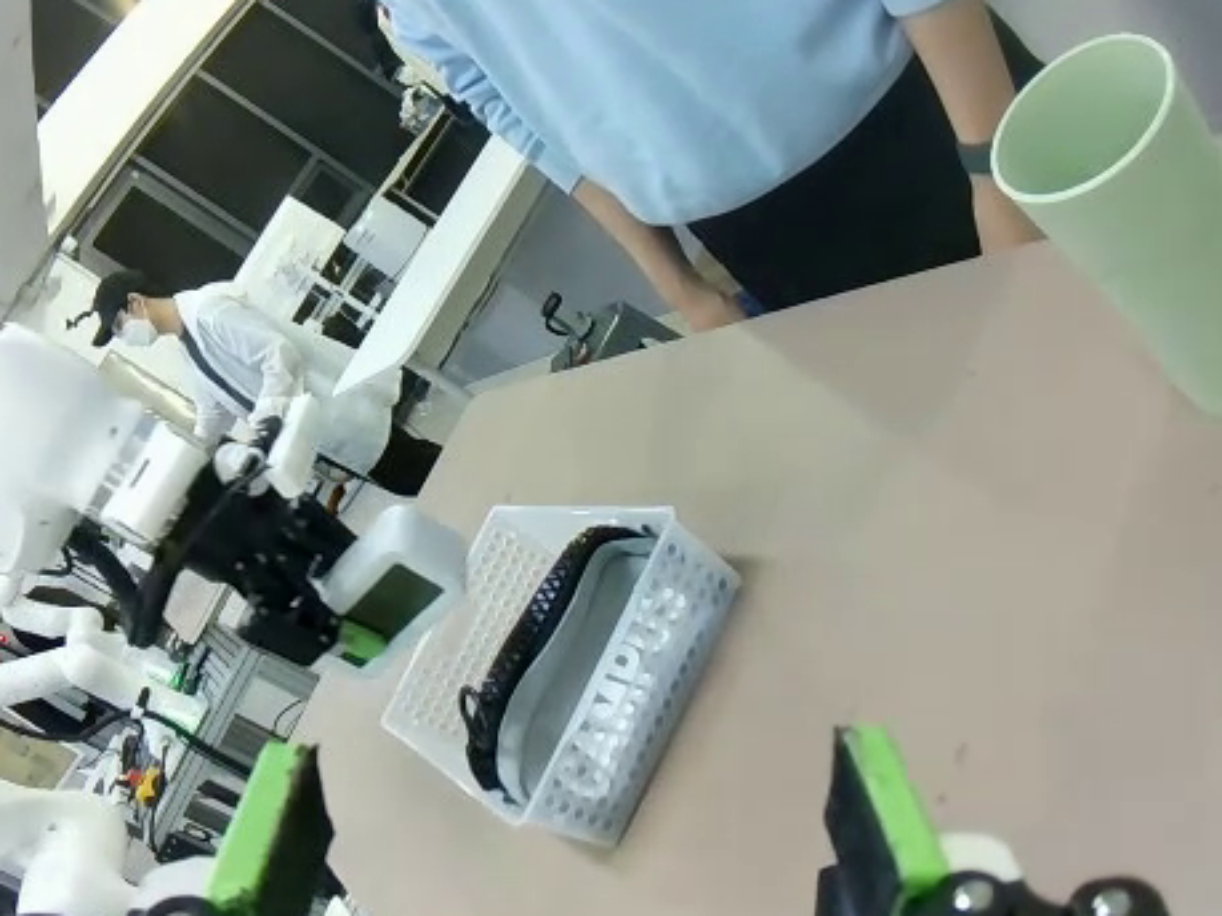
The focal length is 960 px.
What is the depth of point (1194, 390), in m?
0.350
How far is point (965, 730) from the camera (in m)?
0.396
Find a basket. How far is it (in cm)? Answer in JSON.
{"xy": [589, 680], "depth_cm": 59.0}
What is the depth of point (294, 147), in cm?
535.3
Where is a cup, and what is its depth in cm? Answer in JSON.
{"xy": [1148, 222], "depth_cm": 28.0}
